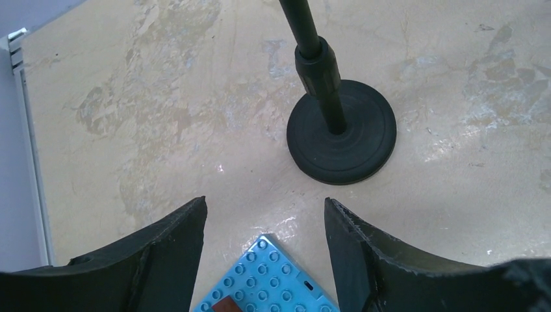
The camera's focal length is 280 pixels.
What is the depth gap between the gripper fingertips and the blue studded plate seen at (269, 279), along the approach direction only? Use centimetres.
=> 0.7 centimetres
